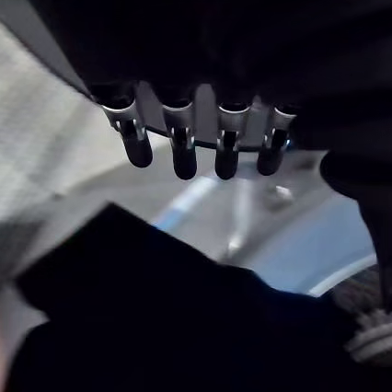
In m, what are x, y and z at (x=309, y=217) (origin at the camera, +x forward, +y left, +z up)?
(0.174, -0.075, -0.014)

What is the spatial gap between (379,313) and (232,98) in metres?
0.132

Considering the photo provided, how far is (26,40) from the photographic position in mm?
120

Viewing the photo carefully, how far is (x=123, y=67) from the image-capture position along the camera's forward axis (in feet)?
0.266

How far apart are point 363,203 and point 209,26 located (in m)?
0.058

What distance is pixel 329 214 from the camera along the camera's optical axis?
0.552 ft

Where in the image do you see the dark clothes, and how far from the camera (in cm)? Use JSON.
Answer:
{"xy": [167, 344], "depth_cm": 17.1}

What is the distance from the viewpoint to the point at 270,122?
11.1cm

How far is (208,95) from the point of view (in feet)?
0.462

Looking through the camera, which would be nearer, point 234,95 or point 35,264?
point 234,95

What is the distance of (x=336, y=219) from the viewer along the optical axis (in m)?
0.165

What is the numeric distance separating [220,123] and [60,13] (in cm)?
6.5

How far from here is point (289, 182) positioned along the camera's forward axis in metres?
0.209

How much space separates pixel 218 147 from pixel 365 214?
0.080 metres

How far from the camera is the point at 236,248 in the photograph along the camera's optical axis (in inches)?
7.85

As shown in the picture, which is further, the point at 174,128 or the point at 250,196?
the point at 250,196

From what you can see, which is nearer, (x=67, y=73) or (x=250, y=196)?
(x=67, y=73)

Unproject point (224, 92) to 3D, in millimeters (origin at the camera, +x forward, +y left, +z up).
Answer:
(86, -9, 31)
